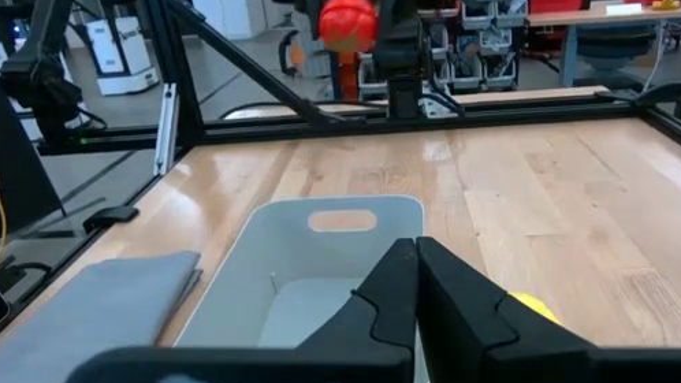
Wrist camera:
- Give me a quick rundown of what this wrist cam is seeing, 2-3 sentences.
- The black gripper is over a light wood tabletop, with an open bluish-grey plastic bin in front of it and a folded grey cloth to the left. Something yellow is partly hidden behind the gripper on the right. A black frame runs along the table edges, and past it there's a red object, another work surface and shelving with bins.
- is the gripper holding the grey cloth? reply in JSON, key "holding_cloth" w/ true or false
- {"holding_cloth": false}
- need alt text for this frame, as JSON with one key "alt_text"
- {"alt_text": "Black robot gripper above an open plastic bin on a wooden table, with a folded grey cloth beside it"}
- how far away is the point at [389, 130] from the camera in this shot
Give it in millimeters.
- around 716 millimetres
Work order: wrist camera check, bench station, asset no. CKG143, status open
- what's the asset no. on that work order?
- CKG143
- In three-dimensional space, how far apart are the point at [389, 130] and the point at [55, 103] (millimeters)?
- around 543 millimetres
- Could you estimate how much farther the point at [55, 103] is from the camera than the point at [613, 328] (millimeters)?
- around 430 millimetres
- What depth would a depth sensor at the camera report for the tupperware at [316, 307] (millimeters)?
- around 375 millimetres
